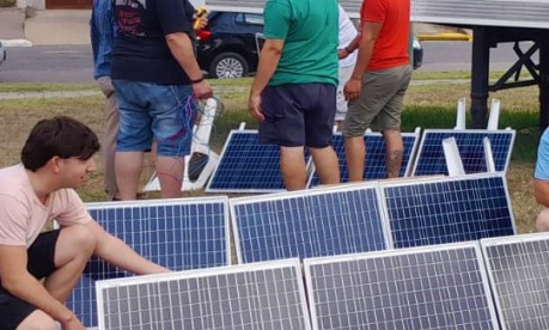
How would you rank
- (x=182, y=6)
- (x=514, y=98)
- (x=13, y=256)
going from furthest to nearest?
(x=514, y=98), (x=182, y=6), (x=13, y=256)

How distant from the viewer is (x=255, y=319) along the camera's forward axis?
4.55 metres

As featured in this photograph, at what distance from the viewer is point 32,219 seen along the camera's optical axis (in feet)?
15.6

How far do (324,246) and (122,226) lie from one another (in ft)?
3.16

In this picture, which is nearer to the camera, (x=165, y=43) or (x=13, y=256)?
(x=13, y=256)

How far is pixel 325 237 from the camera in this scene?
570 cm

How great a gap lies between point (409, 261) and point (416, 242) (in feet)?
3.27

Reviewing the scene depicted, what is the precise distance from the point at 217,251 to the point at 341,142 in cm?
351

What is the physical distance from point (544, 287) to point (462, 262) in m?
0.40

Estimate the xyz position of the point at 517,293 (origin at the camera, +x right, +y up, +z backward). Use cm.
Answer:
(101, -54, -493)

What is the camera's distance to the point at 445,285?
483cm

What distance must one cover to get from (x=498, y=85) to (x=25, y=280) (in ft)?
21.3

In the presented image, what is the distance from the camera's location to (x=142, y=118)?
7237 millimetres

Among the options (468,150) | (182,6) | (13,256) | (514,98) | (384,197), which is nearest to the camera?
(13,256)

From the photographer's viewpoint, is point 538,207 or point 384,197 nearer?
point 384,197

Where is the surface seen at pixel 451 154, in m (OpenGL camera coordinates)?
(0.97, 0.06, -6.46)

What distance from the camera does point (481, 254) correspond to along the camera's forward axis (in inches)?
194

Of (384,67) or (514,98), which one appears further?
(514,98)

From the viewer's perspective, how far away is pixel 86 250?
498 centimetres

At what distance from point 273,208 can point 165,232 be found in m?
0.51

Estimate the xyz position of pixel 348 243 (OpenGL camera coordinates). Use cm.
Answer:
(36, -38, -571)

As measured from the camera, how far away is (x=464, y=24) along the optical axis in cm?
962

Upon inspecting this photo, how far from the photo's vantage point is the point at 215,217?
5.56 meters
